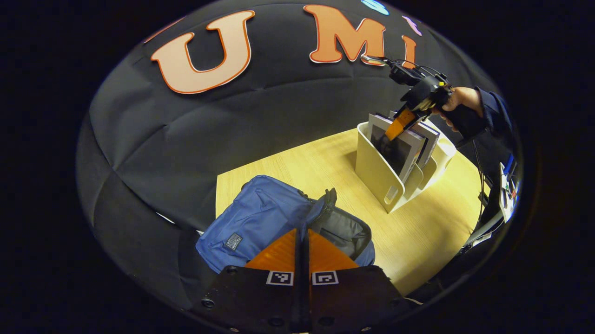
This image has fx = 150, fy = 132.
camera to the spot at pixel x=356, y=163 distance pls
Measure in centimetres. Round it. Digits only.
47
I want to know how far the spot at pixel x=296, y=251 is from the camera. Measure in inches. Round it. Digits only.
4
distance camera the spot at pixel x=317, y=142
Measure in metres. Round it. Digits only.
0.66
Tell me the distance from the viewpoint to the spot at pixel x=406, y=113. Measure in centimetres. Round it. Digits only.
21
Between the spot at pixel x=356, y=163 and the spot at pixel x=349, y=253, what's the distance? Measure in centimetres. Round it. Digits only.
32
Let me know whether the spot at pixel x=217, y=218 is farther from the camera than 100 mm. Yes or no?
yes
